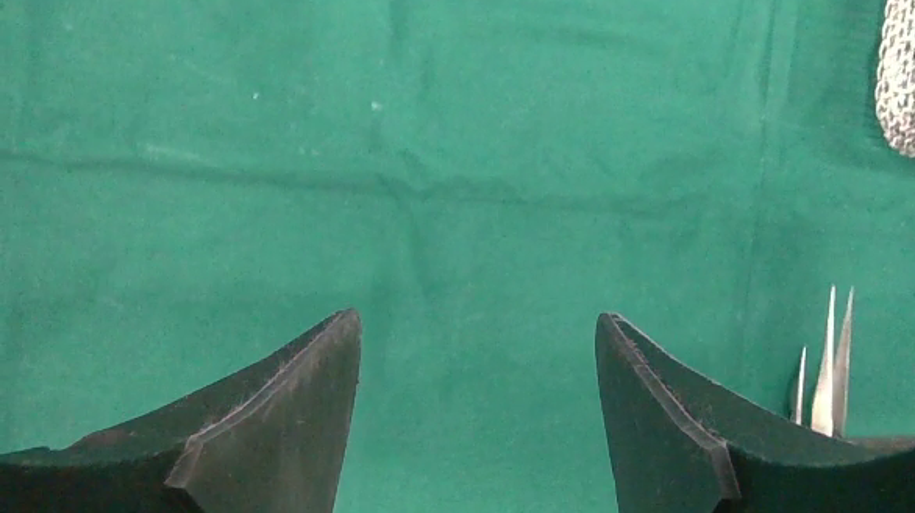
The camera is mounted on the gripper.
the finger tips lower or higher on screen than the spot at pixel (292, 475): Higher
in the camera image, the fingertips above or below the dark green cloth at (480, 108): Below
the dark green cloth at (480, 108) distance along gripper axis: 12.3 centimeters
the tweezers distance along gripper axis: 5.5 centimeters
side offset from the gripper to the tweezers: Right: 17.5 centimeters
